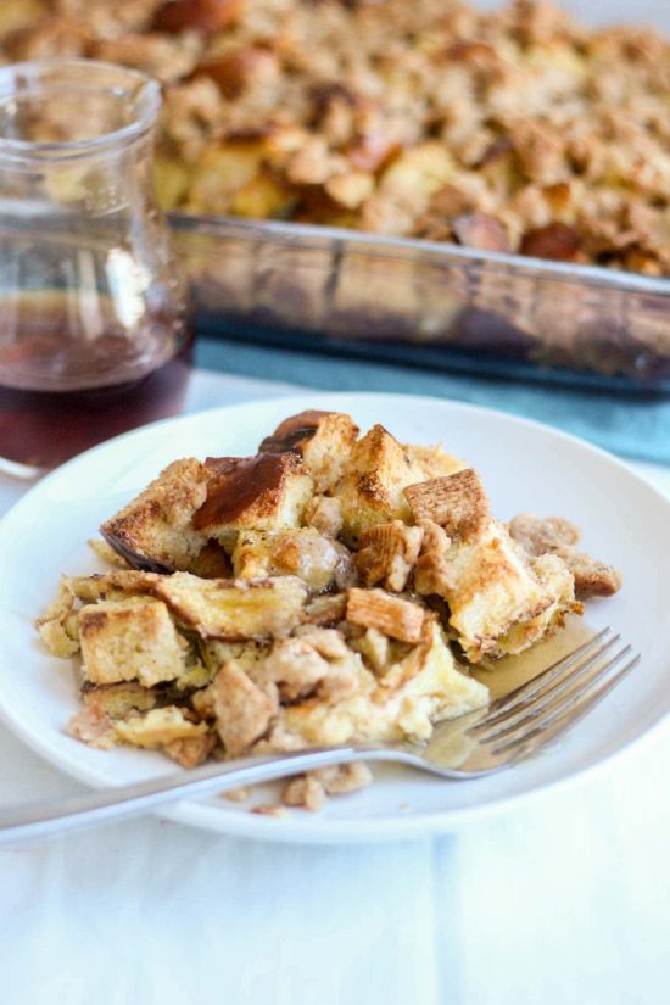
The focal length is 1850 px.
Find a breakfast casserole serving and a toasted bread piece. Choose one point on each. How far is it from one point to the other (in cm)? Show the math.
Breakfast casserole serving: pixel (306, 602), depth ≈ 44.5 cm
Toasted bread piece: pixel (390, 702), depth ≈ 42.2 cm
Offset across the image ≈ 2.9 cm
Depth offset = 44.5 − 42.2 = 2.3 cm
Total distance = √(offset across the image² + depth offset²) = √(2.9² + 2.3²) = 3.7 cm
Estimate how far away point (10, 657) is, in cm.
44.9
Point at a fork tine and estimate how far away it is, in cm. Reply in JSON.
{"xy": [563, 716], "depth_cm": 44.0}
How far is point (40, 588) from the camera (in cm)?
48.1
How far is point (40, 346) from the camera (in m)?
0.56
